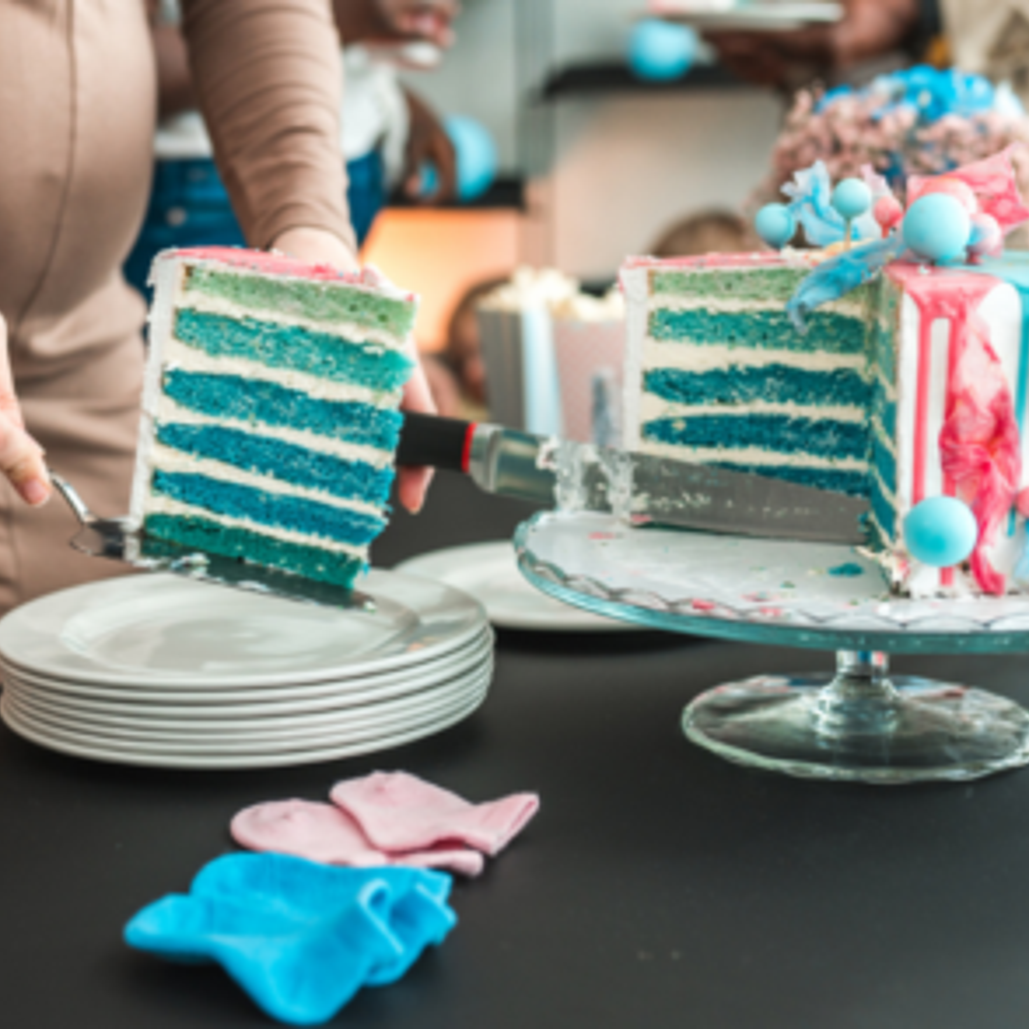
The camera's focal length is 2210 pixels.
**If I drew a straight line from point (110,36) to the layered cake at (918,397), how long would it be? Reply in plain English.**
About 0.509 metres.

**Check if the stack of white plate at (239,670) is closer to camera than point (110,36). (Y/N)**
Y

**what's the real distance the cake slice at (271,411) to the stack of white plate at (239,670)
Reply in plain English.**
About 0.173 metres, straight-line.

